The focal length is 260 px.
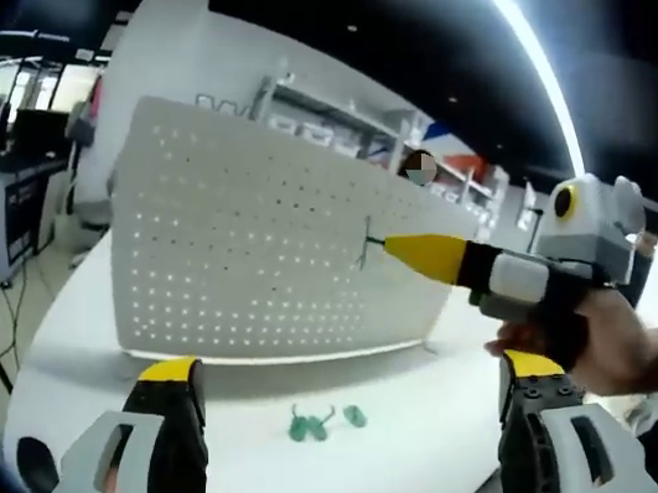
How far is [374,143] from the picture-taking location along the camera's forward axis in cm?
319.0

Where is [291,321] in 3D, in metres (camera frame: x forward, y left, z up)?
(0.424, 0.063, -0.125)

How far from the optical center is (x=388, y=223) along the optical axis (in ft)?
1.458

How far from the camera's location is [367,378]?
0.466 metres

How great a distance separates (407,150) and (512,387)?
3.134 meters

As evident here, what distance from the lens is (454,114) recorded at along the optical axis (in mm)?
3093

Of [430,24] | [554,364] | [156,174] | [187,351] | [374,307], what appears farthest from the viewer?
[430,24]

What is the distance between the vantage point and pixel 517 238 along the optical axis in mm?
4065

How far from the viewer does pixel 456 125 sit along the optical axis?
337.5 centimetres

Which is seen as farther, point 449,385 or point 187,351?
point 449,385

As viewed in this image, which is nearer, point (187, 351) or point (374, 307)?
point (187, 351)

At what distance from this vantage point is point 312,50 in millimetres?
2393

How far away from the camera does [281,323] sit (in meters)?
0.417

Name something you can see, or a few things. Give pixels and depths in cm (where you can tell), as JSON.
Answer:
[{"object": "thin dark hook", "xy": [364, 248]}, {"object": "upright white pegboard", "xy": [245, 255], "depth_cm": 34.9}, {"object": "white worktop", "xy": [258, 453], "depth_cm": 24.8}]

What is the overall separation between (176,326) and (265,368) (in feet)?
0.563

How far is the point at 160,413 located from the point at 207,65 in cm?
294.4

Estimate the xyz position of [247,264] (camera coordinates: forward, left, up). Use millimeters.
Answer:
(354, 114, -25)

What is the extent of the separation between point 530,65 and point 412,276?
2.740m
